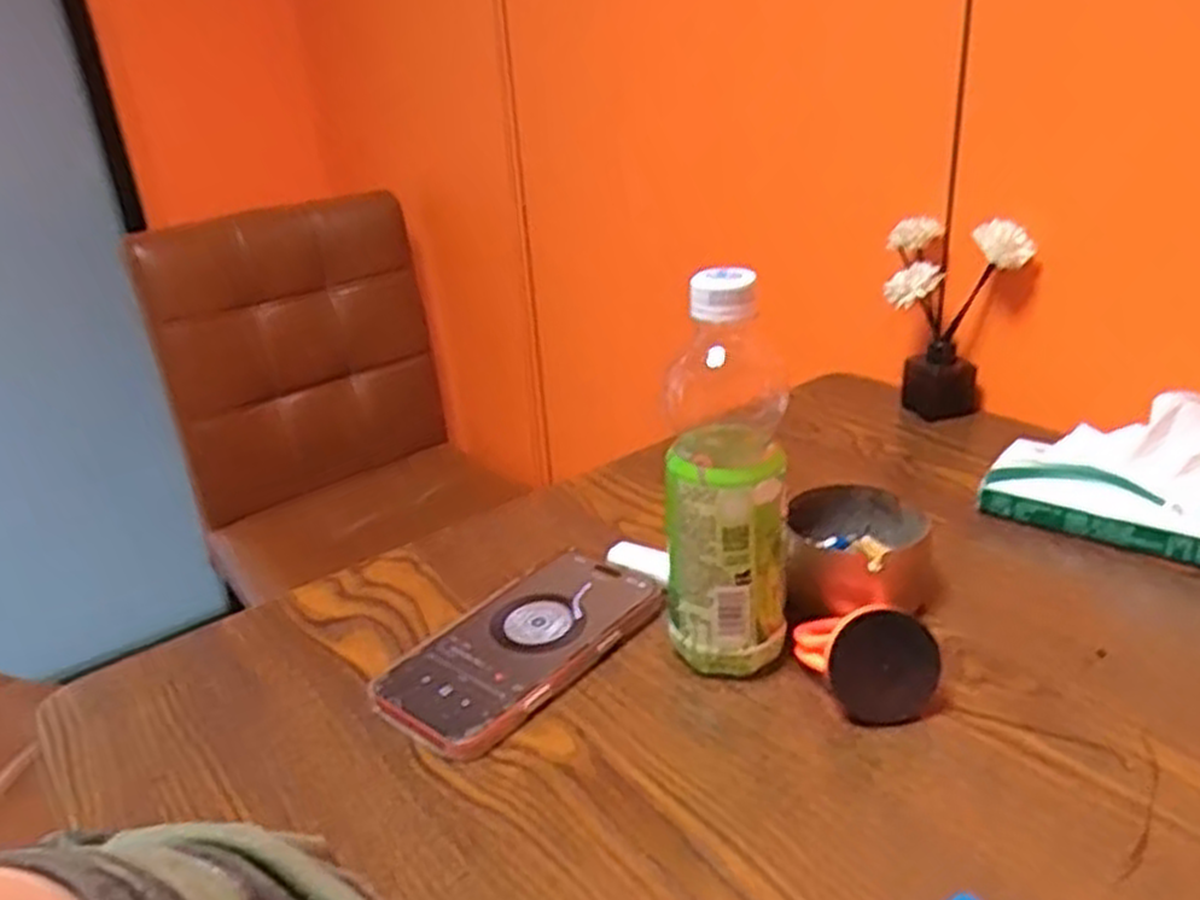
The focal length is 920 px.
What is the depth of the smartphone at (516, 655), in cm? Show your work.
Edge pixels: (409, 736), (618, 568)
Real size across the line of sight ~ 15.0 cm
Apparent size = sqrt((618 - 409)**2 + (736 - 568)**2) = 268 px
Distance from the camera = focal length * real size / apparent size = 920 * 15.0 / 268 = 51.5 cm
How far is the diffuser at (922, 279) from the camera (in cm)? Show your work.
Edge pixels: (933, 218), (933, 421)
Real size across the line of sight ~ 16.7 cm
Apparent size = 421 - 218 = 203 px
Distance from the camera = focal length * real size / apparent size = 920 * 16.7 / 203 = 75.7 cm
